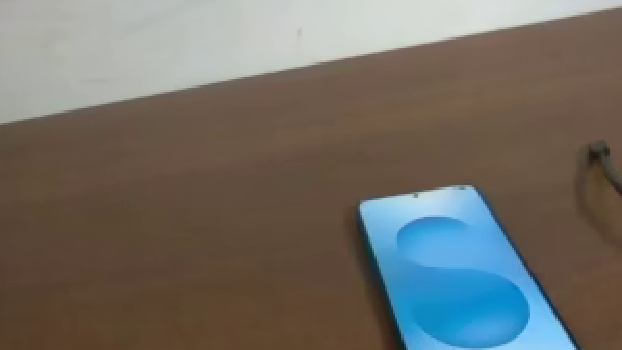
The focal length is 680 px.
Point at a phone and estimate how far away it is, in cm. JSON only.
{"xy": [485, 338], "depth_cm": 31.0}
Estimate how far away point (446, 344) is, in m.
0.310
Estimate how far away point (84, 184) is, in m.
0.504
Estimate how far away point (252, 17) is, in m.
0.605
